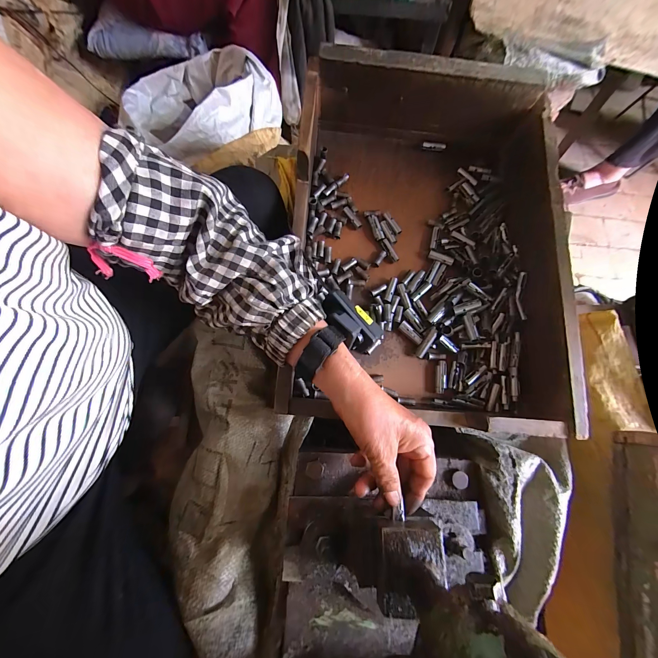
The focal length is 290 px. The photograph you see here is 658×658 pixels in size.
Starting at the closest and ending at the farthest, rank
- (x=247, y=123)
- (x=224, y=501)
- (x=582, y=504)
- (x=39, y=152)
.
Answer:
1. (x=39, y=152)
2. (x=224, y=501)
3. (x=582, y=504)
4. (x=247, y=123)

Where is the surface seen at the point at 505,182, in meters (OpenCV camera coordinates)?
(0.263, -0.219, 0.426)

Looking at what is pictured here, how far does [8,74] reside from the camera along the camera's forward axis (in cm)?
15.2

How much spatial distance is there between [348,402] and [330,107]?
1.411 ft

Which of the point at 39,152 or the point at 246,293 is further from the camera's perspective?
the point at 246,293

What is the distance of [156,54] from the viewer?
0.79m

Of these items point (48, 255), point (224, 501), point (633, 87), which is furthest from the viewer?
point (633, 87)

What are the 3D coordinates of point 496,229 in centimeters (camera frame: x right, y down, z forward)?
(24.7, -14.6, 42.0)

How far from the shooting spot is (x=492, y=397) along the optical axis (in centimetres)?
37.0

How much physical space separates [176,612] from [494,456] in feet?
1.26

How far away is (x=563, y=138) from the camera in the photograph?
92.6cm

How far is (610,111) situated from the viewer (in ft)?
3.81

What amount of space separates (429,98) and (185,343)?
1.872 feet

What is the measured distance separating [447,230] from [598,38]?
0.67 metres

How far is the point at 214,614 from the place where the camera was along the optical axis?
0.956ft

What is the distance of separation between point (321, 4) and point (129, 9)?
52.1 cm

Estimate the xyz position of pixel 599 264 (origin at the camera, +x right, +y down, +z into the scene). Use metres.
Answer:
(0.892, -0.212, 0.941)

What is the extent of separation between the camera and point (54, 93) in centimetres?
17.6

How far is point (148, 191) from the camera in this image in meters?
0.21

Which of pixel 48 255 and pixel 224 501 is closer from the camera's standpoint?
pixel 48 255

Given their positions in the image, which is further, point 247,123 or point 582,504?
point 247,123

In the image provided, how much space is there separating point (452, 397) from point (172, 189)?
14.94 inches

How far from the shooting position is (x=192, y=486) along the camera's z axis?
0.35 meters
